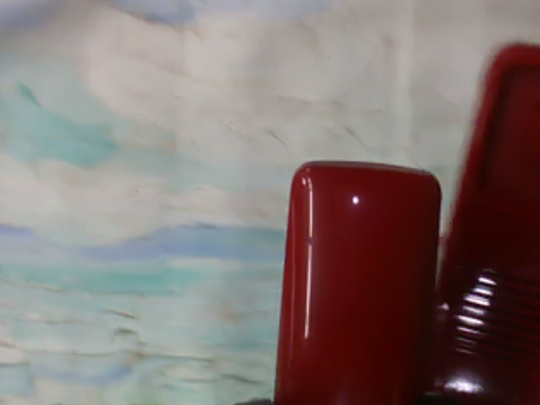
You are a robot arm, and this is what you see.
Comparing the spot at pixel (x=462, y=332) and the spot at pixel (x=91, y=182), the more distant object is the spot at pixel (x=91, y=182).
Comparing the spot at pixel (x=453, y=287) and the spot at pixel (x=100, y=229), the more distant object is the spot at pixel (x=100, y=229).
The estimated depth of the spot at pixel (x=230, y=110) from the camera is 347 millimeters.
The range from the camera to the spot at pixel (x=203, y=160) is 352 millimeters.
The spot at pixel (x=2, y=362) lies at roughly 383 millimeters from the camera.
